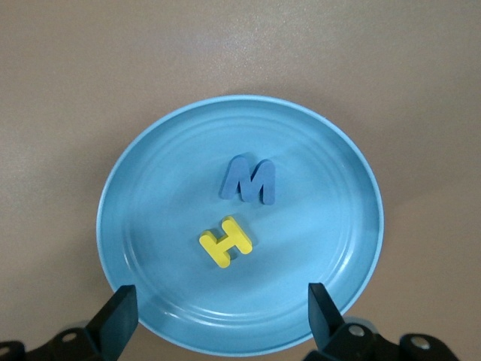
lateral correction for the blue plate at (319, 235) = right
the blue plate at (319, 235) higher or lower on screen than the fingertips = higher
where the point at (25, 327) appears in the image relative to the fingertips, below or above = below
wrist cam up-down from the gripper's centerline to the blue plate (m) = up 0.01
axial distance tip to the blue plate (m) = 0.06
